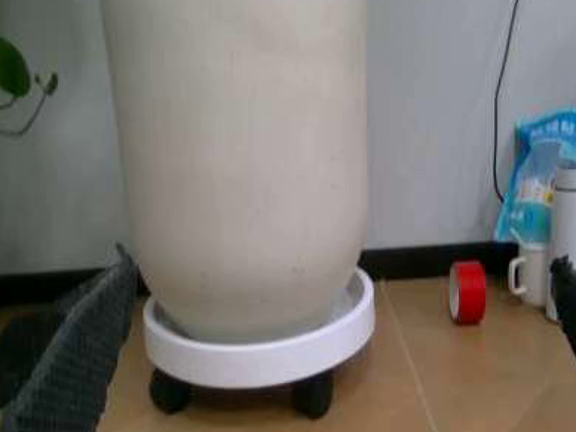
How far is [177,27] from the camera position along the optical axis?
23.20 inches

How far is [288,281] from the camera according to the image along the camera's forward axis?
0.641 m

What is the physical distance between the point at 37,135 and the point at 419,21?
36.46 inches

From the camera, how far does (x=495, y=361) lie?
80.0cm

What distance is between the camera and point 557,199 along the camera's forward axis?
88.5 cm

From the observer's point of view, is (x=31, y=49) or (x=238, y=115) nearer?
(x=238, y=115)

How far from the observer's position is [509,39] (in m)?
1.102

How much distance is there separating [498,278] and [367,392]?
54.8 centimetres

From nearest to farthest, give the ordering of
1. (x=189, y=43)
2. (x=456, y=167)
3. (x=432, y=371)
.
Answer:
(x=189, y=43)
(x=432, y=371)
(x=456, y=167)

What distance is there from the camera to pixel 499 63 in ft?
3.642

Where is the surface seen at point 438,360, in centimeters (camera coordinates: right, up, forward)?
(25.9, -18.6, 81.3)

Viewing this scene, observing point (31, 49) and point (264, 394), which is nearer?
point (264, 394)

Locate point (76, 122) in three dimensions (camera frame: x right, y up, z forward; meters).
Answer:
(-0.511, 0.168, 1.178)

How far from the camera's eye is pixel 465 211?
115.7 cm

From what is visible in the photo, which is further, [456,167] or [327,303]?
[456,167]

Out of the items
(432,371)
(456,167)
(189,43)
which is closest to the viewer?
(189,43)

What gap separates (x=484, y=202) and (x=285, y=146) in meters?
0.720

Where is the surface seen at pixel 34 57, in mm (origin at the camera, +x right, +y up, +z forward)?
(-600, 281, 1162)

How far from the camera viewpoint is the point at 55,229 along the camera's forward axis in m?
1.214

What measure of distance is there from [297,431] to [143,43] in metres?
0.440

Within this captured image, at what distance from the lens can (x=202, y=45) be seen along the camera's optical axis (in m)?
0.586

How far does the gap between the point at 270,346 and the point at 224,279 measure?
0.092m

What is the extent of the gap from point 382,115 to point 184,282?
65.0cm
